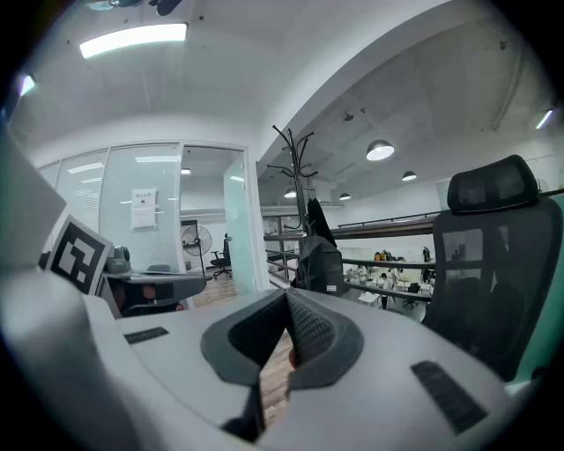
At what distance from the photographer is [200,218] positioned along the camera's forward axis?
147.61 inches

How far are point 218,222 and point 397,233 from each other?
173.50 inches

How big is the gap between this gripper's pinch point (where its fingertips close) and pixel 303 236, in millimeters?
707

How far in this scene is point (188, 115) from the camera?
53.38 inches

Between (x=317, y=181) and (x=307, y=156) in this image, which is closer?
(x=307, y=156)

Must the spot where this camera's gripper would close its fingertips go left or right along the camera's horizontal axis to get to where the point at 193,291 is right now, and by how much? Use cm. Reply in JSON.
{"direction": "left", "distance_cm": 10.6}

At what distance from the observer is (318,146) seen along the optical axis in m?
3.358

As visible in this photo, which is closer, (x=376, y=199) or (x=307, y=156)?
(x=307, y=156)

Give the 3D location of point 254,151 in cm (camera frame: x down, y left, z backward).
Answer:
(-111.2, 48.9, -186.9)

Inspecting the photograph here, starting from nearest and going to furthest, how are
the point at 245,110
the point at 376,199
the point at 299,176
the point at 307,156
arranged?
1. the point at 299,176
2. the point at 245,110
3. the point at 307,156
4. the point at 376,199

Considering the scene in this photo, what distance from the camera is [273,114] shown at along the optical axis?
1.472 meters

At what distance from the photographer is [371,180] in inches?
177.61

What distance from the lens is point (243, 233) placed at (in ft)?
6.330

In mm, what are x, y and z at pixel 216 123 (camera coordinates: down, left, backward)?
(-1484, 1037, -1577)

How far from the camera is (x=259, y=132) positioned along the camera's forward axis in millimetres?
1918

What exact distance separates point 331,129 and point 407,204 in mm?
3898

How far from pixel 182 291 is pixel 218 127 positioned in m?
2.278

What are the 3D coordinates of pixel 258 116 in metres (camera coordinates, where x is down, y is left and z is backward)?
(-1.835, 0.472, -1.907)

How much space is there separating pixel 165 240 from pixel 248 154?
160.1 centimetres

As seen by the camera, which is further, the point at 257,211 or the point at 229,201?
the point at 229,201

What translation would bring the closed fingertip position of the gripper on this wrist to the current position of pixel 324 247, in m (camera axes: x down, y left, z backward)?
(0.070, -0.201, -0.546)

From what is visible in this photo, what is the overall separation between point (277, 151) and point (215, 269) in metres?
3.713

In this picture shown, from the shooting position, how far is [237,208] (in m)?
2.047

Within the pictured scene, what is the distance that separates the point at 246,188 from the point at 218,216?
2.739m

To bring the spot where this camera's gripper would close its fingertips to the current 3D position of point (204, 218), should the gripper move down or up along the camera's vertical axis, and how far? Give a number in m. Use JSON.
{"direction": "up", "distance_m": 0.200}

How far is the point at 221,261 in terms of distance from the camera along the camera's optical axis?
3.274m

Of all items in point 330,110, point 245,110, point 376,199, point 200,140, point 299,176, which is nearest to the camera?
point 299,176
